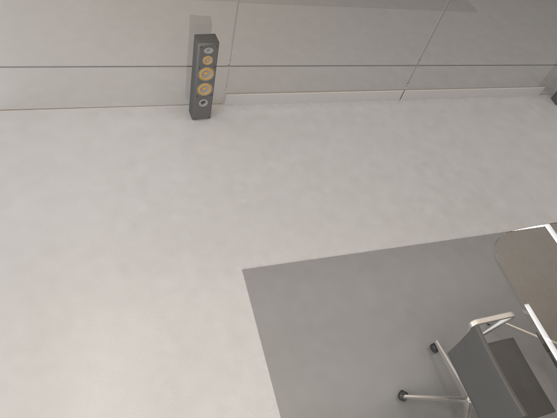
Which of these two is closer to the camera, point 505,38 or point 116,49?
point 116,49

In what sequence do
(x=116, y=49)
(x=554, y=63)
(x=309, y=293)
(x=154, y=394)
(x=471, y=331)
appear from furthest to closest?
(x=554, y=63)
(x=116, y=49)
(x=309, y=293)
(x=154, y=394)
(x=471, y=331)

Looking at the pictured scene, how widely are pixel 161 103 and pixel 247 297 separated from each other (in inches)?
71.2

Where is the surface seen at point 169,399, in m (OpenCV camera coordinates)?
(-0.58, 1.01, 2.55)

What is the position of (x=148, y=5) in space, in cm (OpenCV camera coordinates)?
(-86, -135, 319)

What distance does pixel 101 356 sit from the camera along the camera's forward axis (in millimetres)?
2620

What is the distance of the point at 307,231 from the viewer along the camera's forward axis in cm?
342

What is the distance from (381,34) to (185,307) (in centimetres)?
264

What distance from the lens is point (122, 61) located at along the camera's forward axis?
348 centimetres

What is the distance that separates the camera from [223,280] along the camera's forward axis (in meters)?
3.05

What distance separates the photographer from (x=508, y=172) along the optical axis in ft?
14.0

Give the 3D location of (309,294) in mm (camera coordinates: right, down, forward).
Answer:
(198, 548, 3106)

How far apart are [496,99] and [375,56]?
65.2 inches

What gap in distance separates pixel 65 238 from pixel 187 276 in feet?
2.62

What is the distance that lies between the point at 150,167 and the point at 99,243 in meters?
0.72

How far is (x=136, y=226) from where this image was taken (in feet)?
10.4

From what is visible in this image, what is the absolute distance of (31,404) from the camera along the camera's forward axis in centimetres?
241

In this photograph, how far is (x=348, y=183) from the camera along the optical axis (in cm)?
379

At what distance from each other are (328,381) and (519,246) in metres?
1.33

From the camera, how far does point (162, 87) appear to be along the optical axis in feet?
12.3

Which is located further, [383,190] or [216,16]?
[383,190]

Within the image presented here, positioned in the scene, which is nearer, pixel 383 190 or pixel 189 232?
pixel 189 232

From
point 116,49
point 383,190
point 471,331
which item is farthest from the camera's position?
point 383,190
